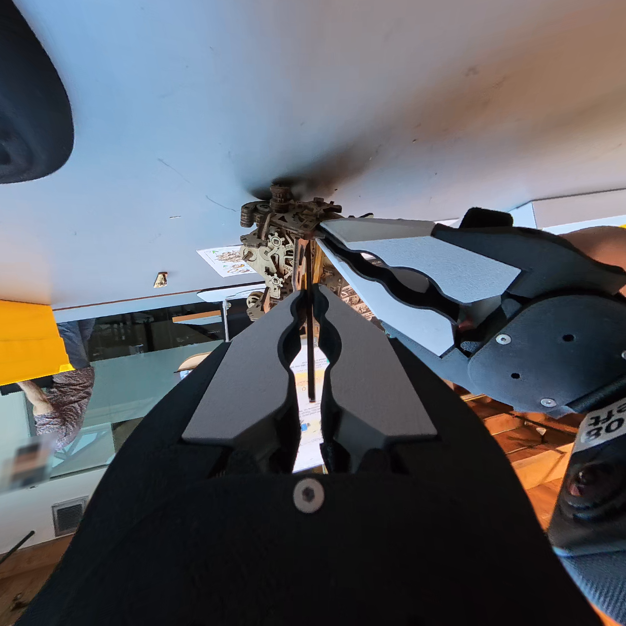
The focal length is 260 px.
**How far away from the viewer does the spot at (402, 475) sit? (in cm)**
5.3 centimetres.

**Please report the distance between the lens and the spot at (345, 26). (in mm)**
83 millimetres.

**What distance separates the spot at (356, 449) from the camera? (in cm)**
7.0 centimetres.

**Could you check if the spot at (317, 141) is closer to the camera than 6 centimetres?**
Nope.

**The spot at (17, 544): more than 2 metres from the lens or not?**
Yep.

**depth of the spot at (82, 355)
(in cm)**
264.5 centimetres.

